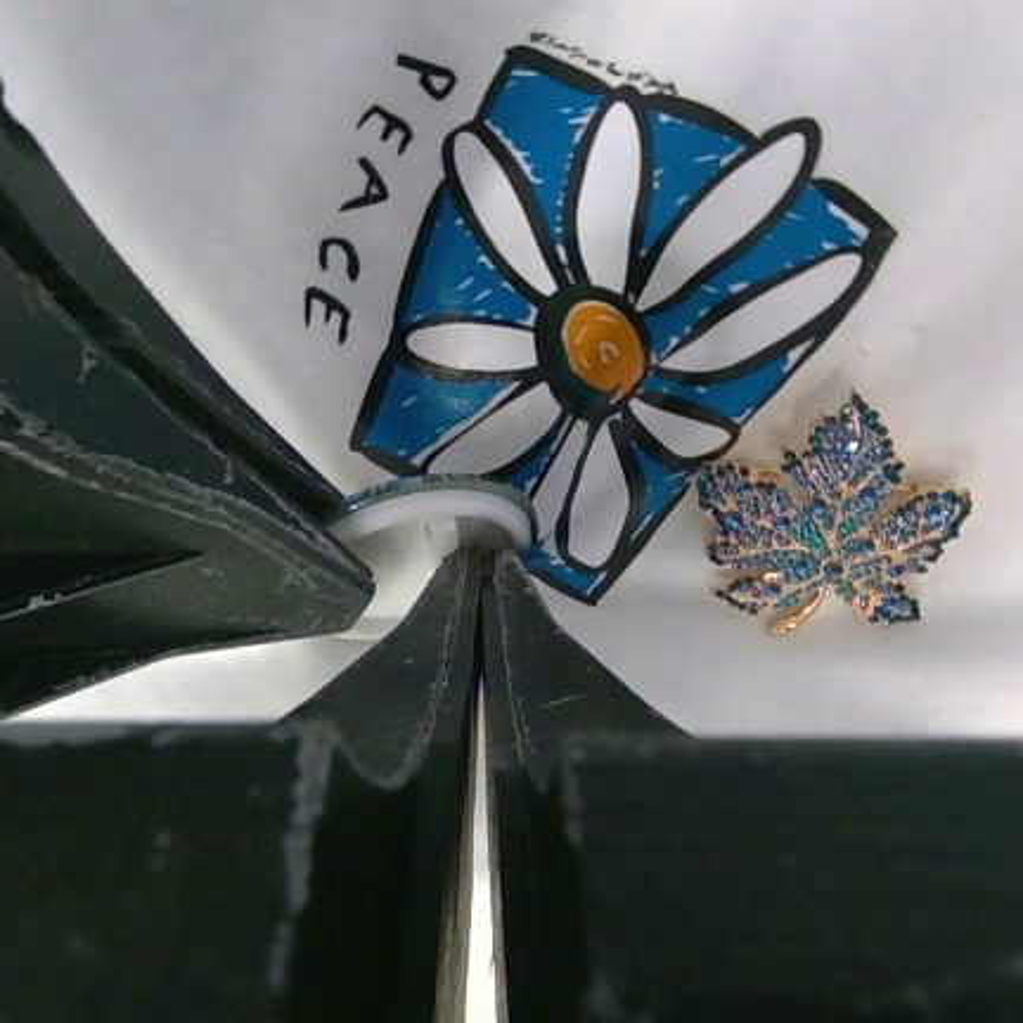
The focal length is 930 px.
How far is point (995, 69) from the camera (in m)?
0.130
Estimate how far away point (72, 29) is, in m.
0.158
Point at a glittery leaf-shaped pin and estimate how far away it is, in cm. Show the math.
Pixel: (834, 524)
Edge pixels: (715, 538), (967, 493)
Size in the image = √((967 - 715)² + (538 - 493)²) = 256 px
True size ≈ 3.8 cm
Depth = focal length · true size / size in the image = 930 · 3.8 / 256 = 13.8 cm
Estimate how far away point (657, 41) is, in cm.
13.9
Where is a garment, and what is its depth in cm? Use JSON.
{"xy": [1007, 58], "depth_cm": 12.9}
